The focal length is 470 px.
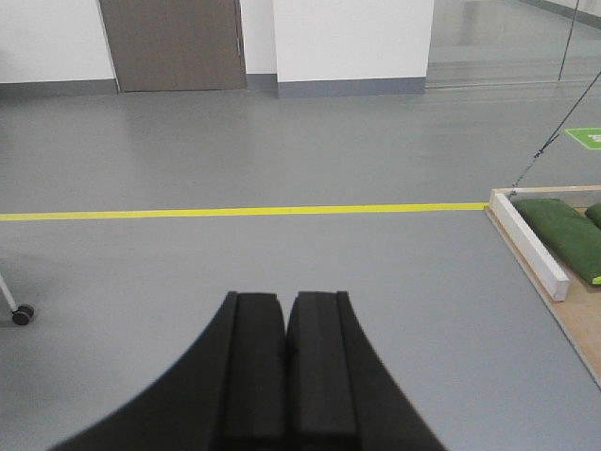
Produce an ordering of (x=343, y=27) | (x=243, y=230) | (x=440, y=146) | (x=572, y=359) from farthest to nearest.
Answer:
(x=343, y=27) > (x=440, y=146) > (x=243, y=230) > (x=572, y=359)

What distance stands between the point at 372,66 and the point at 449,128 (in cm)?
73.3

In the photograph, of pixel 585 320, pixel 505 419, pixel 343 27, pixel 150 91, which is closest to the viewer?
pixel 505 419

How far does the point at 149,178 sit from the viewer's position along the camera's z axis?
2.149m

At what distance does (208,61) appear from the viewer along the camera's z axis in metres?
3.163

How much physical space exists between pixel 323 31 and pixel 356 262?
5.978 feet

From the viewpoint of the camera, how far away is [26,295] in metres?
1.485

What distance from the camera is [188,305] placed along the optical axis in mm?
1415

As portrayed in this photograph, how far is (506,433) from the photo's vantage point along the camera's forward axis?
1048mm

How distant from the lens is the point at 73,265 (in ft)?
5.278

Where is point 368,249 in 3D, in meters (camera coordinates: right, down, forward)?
(0.233, 0.081, 1.622)

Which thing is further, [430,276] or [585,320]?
[430,276]

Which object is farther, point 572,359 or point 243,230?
point 243,230

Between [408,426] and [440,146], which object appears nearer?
[408,426]

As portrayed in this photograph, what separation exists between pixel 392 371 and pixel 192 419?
1181mm

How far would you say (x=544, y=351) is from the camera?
1231mm

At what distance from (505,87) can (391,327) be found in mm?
2308

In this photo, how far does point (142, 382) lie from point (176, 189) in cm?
103.5

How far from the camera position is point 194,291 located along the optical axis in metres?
1.469

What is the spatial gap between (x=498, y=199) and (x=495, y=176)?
35.8 centimetres

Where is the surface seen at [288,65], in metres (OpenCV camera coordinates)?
(-0.075, -1.018, 2.934)

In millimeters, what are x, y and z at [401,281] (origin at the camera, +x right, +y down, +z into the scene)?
(313, 173, 1475)

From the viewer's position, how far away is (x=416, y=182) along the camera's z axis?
6.593 ft
